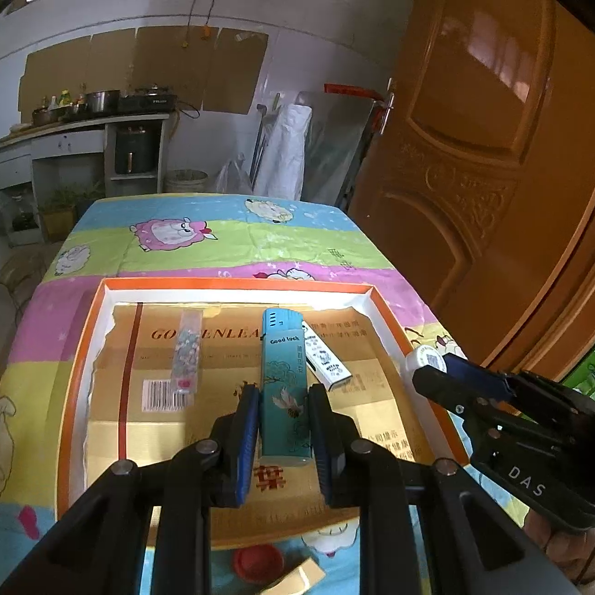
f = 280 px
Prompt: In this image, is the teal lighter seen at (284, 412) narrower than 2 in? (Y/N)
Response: Y

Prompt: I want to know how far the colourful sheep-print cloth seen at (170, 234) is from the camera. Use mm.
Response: 372

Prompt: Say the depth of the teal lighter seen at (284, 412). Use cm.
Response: 11.5

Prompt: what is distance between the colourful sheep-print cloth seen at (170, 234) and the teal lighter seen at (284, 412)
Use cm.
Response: 34.8

